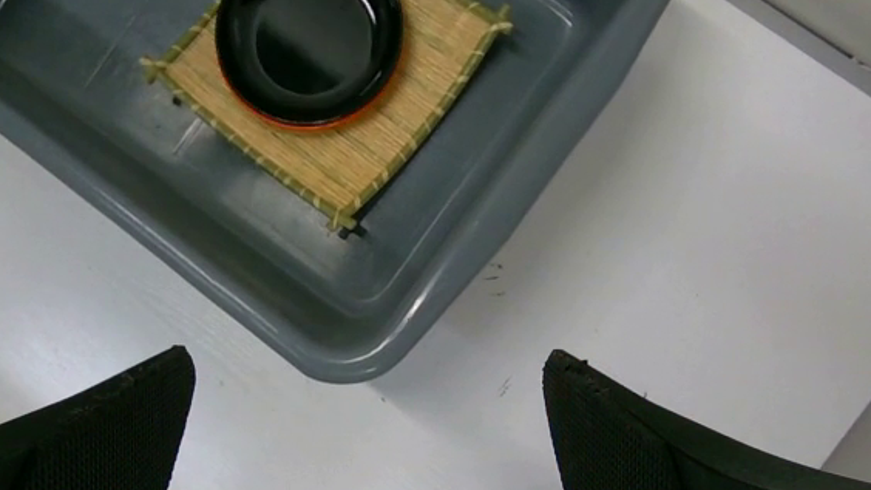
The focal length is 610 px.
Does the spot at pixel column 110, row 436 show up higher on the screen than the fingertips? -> No.
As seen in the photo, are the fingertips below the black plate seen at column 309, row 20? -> Yes.
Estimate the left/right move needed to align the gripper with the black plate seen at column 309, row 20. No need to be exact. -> 63 millimetres to the left.
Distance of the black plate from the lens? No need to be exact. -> About 495 millimetres.
